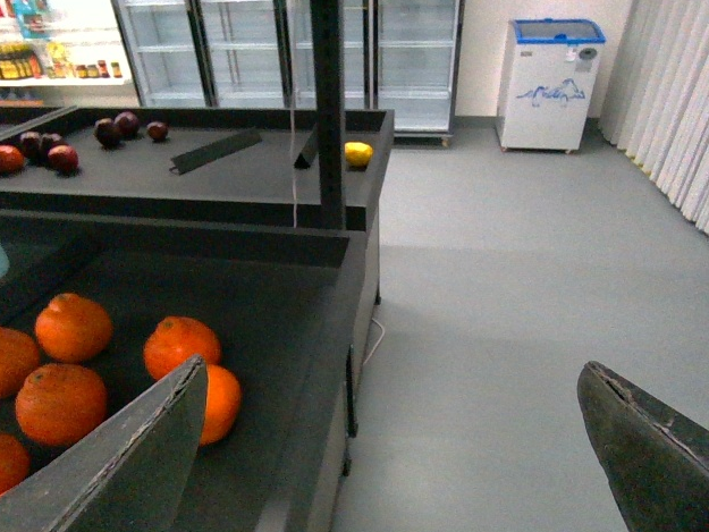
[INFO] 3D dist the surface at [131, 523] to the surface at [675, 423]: 9 centimeters.
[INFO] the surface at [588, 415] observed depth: 10 centimeters.
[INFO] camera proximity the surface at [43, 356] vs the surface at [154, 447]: The surface at [154, 447].
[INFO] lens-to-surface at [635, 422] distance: 8 centimeters.
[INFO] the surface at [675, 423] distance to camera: 8 centimeters.
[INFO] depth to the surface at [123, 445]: 7 centimeters.
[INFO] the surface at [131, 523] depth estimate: 7 centimeters.
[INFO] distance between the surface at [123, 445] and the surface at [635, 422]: 9 centimeters.
